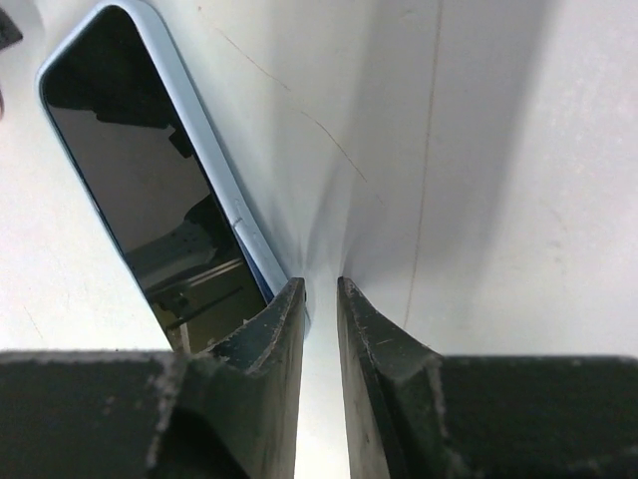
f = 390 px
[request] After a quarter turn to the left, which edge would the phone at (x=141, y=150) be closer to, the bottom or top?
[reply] bottom
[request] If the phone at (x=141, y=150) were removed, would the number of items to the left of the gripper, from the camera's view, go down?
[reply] yes
